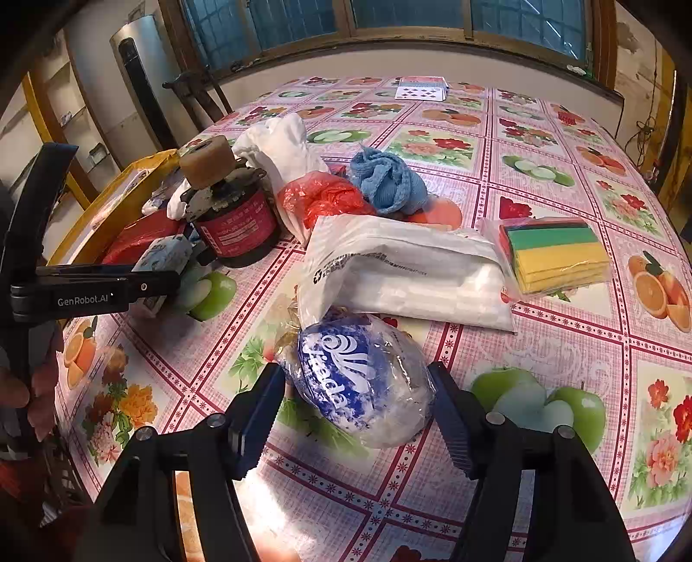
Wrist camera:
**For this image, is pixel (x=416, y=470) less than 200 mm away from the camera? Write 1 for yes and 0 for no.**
1

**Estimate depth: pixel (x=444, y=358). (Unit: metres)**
0.128 m

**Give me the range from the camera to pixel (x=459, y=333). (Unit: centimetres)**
13.4 cm

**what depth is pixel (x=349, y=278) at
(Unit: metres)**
0.111 m

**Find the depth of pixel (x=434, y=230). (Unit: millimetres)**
108 mm

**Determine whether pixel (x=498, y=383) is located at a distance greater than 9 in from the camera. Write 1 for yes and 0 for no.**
0

